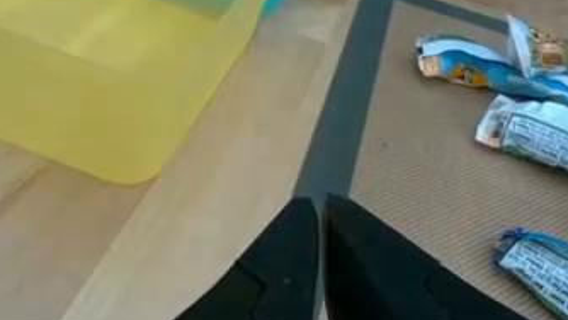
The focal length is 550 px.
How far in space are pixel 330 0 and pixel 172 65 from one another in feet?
0.55

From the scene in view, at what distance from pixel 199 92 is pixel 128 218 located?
7.1 centimetres

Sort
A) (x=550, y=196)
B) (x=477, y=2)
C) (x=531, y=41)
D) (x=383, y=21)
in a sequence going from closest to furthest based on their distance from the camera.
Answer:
(x=550, y=196), (x=531, y=41), (x=383, y=21), (x=477, y=2)

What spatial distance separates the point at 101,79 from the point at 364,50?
0.23 meters

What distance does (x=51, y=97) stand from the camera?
0.21 meters

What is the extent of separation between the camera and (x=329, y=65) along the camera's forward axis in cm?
35.3

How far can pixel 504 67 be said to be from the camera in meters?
0.35

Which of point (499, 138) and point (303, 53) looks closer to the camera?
point (499, 138)

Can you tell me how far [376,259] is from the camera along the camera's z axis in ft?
0.26

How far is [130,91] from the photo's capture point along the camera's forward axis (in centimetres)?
19.7

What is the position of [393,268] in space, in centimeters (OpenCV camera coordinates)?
(1.4, 1.4, 7.6)

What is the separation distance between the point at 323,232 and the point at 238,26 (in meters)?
0.21

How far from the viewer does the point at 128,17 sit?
0.34 m

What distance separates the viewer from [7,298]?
186 millimetres

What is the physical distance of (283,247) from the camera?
0.08 meters

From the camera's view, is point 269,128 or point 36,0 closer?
point 269,128

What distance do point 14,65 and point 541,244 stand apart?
23.5 cm

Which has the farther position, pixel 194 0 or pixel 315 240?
pixel 194 0

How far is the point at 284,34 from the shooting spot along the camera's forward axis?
0.37 meters

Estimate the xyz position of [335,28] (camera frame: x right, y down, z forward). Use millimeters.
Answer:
(36, -95, 394)

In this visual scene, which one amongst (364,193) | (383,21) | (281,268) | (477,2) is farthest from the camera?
(477,2)

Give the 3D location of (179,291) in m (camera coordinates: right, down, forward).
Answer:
(-0.039, 0.049, 0.205)

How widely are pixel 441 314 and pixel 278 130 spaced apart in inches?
9.11
